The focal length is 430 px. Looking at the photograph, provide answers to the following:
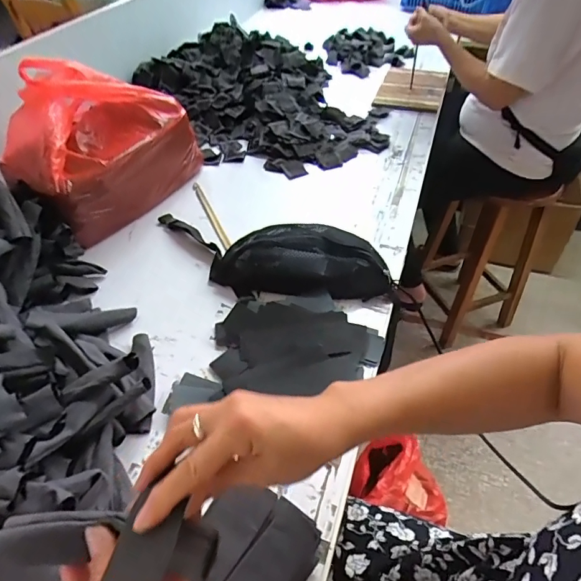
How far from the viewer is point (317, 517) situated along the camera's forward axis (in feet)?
1.606

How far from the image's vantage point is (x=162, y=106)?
33.02 inches

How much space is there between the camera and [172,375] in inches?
24.51

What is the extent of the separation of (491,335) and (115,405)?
4.755 feet

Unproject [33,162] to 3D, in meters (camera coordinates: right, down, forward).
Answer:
(-0.438, -0.219, 0.728)

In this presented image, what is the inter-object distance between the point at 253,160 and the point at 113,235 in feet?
1.225

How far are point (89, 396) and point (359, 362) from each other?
36.2 cm

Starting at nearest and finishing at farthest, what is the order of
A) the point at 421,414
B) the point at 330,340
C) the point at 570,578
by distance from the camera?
the point at 570,578 → the point at 421,414 → the point at 330,340

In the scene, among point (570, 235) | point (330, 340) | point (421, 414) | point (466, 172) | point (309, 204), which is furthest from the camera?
point (570, 235)

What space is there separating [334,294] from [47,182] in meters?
0.503

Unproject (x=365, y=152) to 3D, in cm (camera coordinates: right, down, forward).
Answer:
(18.1, -33.1, 103.9)

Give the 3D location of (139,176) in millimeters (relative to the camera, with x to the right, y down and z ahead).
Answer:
(-290, -219, 825)

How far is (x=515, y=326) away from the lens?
184.2 cm

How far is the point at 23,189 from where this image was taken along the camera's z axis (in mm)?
737

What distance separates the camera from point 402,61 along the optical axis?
1.380m

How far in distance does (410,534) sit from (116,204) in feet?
2.274

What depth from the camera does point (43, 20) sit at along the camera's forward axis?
1.513m

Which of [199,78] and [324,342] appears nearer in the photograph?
[324,342]

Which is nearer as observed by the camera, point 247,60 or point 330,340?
point 330,340

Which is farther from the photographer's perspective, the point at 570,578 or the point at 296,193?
the point at 296,193

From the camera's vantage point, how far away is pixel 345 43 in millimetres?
1412

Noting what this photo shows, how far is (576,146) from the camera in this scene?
1.096 meters

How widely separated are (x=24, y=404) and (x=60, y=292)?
0.908ft
